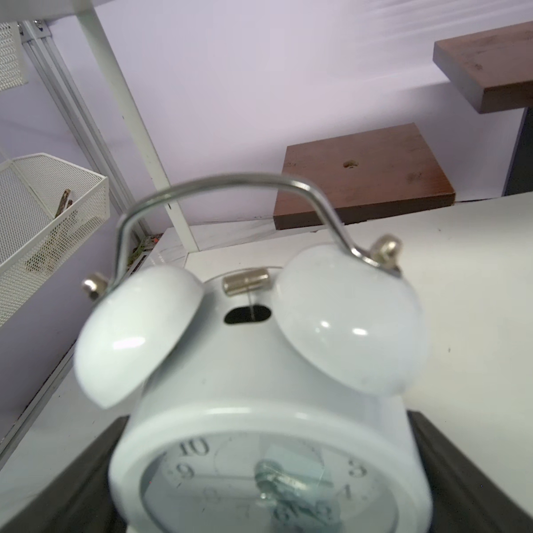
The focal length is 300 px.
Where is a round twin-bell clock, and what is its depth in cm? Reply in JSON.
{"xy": [274, 358], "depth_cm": 6.3}
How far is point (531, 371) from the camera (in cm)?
13.3
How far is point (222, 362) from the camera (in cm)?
6.3
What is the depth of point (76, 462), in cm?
6.5
